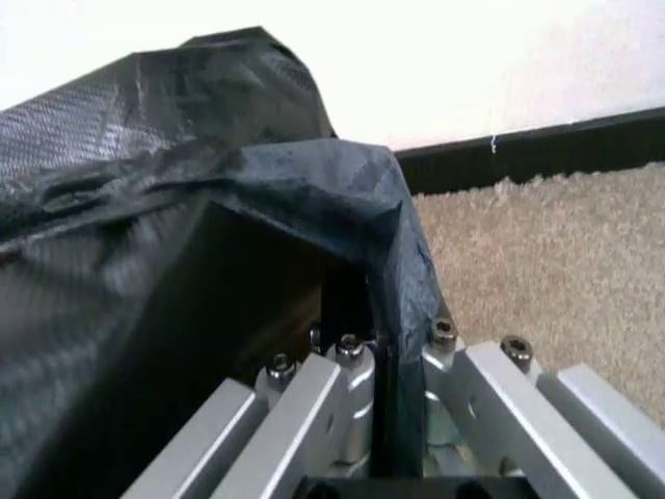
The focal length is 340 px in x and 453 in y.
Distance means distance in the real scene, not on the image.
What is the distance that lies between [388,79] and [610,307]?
10.58 inches

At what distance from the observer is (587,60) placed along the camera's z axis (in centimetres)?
32.2

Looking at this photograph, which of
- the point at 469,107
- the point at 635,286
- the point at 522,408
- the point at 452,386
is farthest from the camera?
the point at 469,107

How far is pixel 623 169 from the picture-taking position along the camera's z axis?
14.65 inches

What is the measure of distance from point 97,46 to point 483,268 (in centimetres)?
48.2

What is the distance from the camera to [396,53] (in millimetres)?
346

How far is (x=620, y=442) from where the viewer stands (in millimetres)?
62

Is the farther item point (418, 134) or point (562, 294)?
point (418, 134)

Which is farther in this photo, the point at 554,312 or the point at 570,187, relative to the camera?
the point at 570,187

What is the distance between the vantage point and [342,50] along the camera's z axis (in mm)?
353

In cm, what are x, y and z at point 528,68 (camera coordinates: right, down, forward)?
(19.9, -13.8, 33.4)

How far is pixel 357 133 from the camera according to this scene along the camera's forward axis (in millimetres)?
411

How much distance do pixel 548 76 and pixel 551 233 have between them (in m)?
0.12

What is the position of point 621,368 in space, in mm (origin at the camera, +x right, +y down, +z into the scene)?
(240, 72, 274)

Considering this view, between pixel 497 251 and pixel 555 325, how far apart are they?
0.273ft

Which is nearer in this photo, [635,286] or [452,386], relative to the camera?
[452,386]

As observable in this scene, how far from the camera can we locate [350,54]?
354 mm

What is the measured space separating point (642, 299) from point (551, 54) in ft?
0.62

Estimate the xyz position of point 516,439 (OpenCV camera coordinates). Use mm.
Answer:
(36, 27, 64)

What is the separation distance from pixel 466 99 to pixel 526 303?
17.2 cm

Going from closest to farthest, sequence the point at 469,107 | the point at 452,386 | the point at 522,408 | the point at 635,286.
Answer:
the point at 522,408 < the point at 452,386 < the point at 635,286 < the point at 469,107

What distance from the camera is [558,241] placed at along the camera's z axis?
0.35 m

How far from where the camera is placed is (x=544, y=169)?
39.1 centimetres
